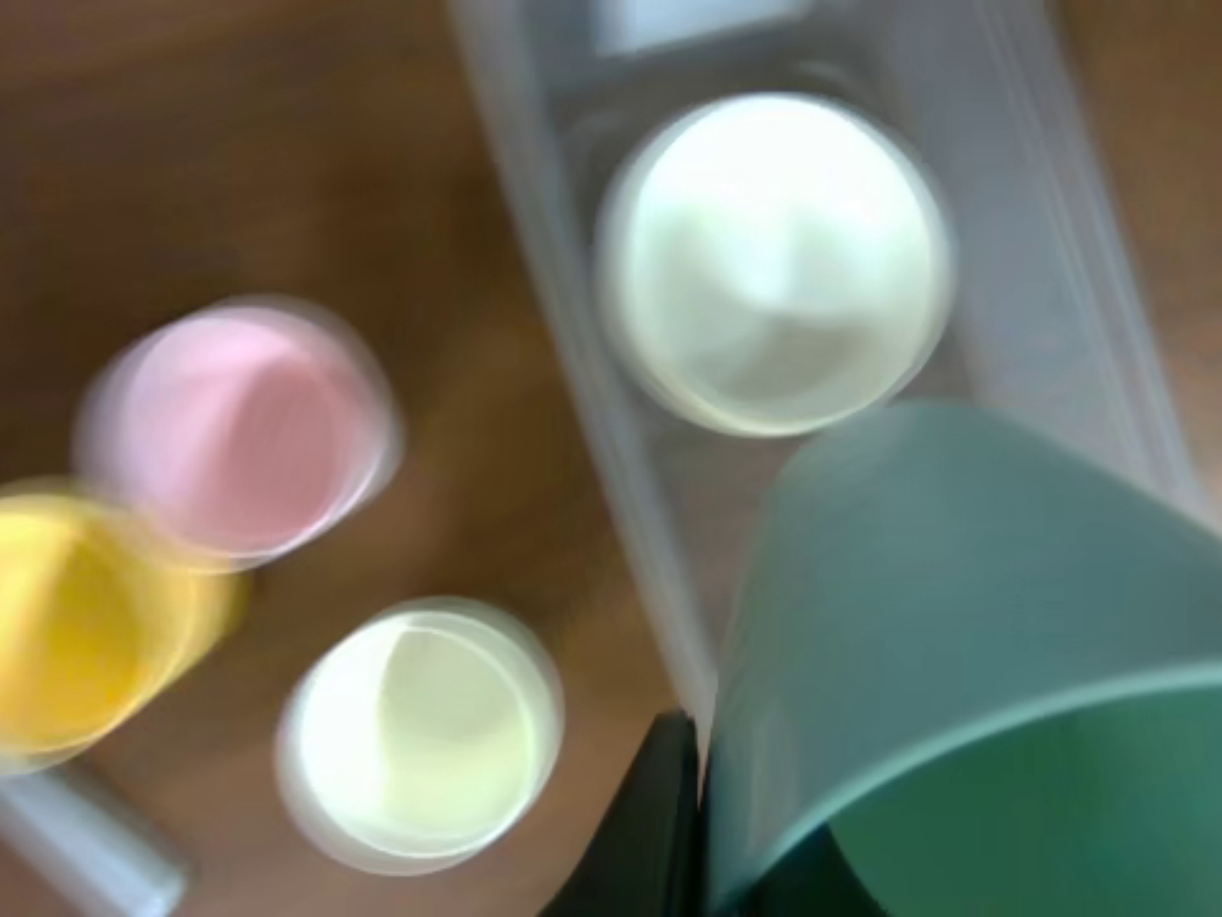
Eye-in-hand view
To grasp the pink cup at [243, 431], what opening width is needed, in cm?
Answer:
Best guess: 7.8 cm.
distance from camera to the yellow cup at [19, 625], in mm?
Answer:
I'd estimate 258 mm.
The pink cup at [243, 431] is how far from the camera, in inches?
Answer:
Around 10.5 in.
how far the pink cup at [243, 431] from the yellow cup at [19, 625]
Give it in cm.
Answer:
Around 9.1 cm, point to point.
